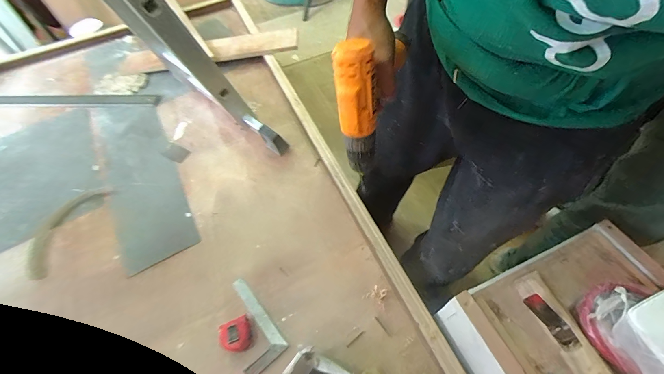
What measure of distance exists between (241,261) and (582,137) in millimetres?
729

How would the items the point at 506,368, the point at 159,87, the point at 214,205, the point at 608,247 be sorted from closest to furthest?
the point at 506,368 < the point at 608,247 < the point at 214,205 < the point at 159,87

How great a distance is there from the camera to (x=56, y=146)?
1.056 meters

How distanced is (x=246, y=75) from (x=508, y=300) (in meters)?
1.106

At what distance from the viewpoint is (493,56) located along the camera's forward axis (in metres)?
0.348

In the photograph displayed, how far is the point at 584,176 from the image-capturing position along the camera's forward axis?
16.69 inches

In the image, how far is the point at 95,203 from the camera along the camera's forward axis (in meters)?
0.908

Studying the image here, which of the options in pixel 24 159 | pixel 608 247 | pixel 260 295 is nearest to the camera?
pixel 608 247

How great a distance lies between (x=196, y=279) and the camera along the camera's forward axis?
2.513 ft

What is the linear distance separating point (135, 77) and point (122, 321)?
974 mm

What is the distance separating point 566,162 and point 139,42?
5.545 ft

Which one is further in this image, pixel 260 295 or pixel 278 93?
pixel 278 93

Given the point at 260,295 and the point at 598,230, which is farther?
the point at 260,295

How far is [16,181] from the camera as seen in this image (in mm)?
956

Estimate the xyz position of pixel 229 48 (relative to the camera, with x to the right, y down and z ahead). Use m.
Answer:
(-0.418, -0.565, 1.225)

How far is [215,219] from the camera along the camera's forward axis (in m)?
0.853

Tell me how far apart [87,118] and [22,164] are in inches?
10.46

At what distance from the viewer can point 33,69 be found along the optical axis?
4.173ft

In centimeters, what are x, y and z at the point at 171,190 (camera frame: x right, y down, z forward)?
(-51.8, 1.2, 96.8)

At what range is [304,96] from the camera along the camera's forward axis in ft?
5.622

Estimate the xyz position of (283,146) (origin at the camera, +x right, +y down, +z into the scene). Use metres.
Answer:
(-0.151, -0.126, 0.931)

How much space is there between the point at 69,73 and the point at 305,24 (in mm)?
1415

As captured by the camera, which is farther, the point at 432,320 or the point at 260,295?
the point at 260,295
